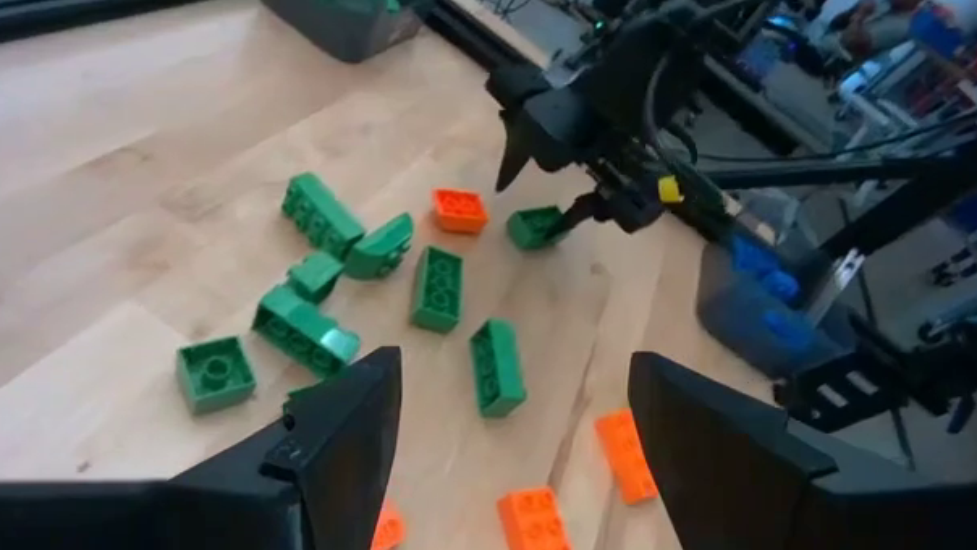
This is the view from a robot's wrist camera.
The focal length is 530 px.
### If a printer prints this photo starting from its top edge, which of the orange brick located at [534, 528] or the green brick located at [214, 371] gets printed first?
the green brick

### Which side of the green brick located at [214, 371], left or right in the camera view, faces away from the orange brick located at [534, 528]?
left

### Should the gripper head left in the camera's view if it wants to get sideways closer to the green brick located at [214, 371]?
yes

